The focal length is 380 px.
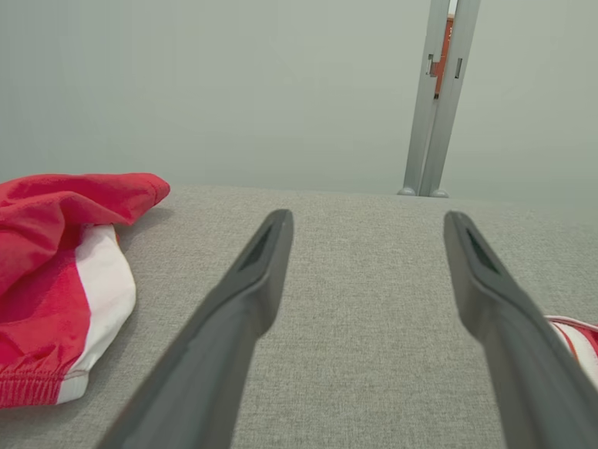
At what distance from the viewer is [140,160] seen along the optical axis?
0.772m

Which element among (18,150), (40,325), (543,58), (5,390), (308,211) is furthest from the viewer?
(18,150)

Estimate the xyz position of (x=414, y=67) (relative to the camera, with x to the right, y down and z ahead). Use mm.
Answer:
(201, -277, 626)

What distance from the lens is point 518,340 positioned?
65 millimetres

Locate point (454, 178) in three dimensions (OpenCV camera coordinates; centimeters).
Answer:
(31.7, -9.4, 73.1)

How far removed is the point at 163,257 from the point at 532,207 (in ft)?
1.353

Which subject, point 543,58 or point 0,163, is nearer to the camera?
point 543,58

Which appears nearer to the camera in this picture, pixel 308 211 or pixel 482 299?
pixel 482 299

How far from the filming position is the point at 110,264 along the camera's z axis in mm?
300

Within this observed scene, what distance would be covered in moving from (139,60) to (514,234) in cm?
65.1

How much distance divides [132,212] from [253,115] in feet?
1.309

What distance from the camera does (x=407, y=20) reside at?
58.9cm

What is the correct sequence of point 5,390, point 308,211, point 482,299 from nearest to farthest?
point 482,299 < point 5,390 < point 308,211

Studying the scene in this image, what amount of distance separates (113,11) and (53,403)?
63.4 centimetres

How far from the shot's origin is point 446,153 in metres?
0.705

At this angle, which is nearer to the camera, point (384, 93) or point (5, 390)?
point (5, 390)

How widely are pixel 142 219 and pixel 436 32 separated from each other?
0.540m

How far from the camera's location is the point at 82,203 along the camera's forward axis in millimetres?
291

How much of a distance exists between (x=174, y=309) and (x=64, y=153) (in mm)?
645

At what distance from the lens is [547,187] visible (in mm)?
717

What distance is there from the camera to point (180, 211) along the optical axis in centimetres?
40.3

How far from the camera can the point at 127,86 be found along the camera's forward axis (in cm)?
69.5

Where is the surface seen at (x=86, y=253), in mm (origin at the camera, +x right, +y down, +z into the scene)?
(-157, 21, 303)
